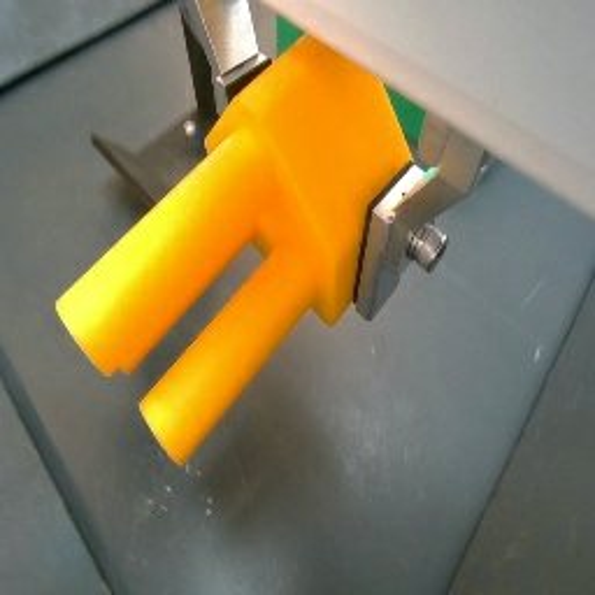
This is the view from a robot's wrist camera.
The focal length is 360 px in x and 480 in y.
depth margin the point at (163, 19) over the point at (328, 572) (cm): 24.7
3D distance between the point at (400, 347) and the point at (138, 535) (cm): 17.5
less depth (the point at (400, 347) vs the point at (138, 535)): point at (138, 535)
